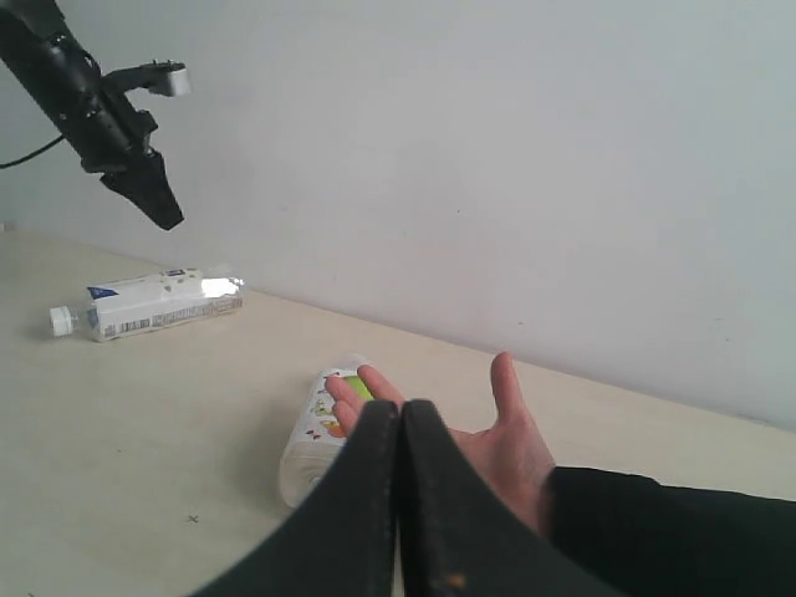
Looking through the camera, the bottle located at [158, 301] is about 27.3 in away.
The bottle located at [158, 301] is approximately 2.4 in in width.
